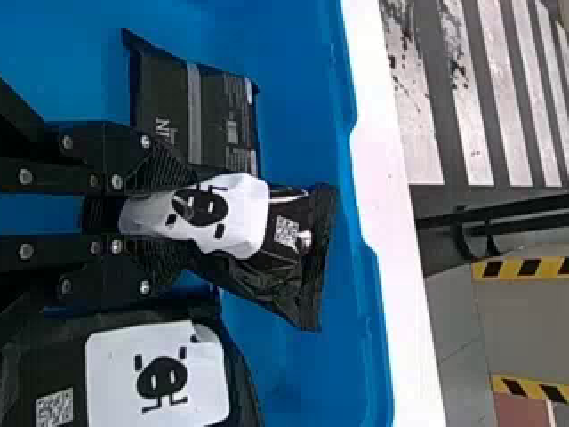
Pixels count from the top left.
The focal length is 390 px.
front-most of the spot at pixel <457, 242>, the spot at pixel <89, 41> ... spot at pixel <89, 41>
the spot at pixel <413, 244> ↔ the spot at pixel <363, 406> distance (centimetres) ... 21.9
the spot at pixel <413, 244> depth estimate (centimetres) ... 41.3
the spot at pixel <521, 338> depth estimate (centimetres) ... 189.7
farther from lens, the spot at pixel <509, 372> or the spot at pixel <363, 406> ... spot at pixel <509, 372>
